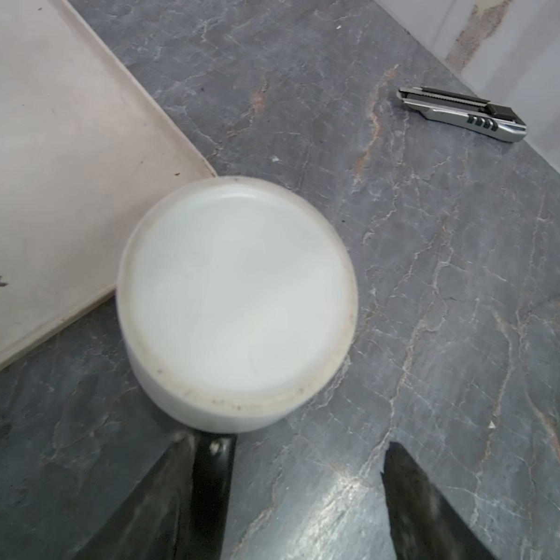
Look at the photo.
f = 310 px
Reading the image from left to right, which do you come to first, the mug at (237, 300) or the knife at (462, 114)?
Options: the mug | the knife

the mug

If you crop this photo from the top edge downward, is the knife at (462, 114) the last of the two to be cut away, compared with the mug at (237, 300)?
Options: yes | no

no

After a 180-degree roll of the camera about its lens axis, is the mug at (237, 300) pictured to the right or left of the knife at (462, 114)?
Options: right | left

right

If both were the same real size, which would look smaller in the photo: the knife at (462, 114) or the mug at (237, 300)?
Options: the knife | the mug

the knife

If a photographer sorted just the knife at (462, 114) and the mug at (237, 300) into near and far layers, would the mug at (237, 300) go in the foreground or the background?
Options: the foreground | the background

the foreground

